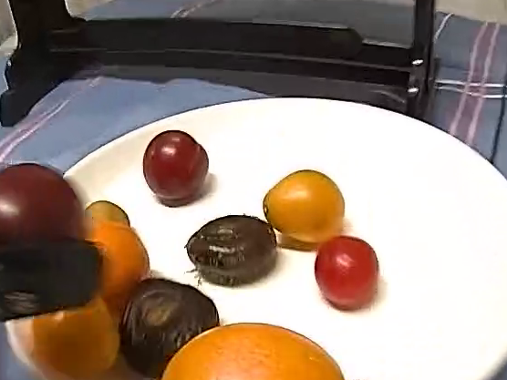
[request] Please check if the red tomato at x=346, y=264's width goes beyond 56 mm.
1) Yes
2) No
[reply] 2)
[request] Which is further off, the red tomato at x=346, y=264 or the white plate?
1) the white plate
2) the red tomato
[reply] 1)
